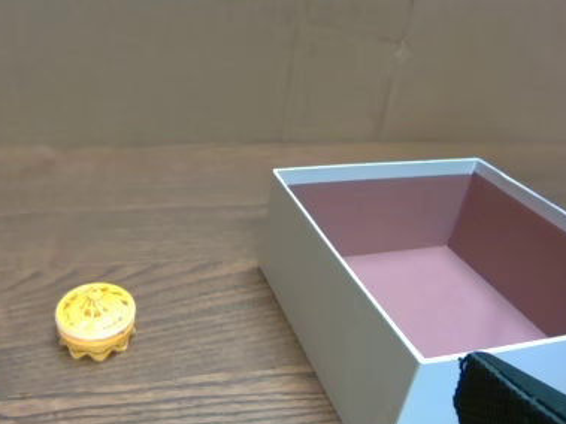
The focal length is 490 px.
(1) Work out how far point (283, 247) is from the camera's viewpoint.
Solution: Somewhere near 35.8 centimeters.
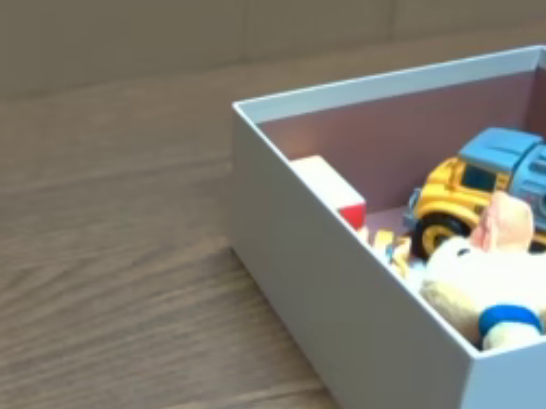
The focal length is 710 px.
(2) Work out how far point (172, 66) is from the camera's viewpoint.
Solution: Somewhere near 61.9 centimeters.
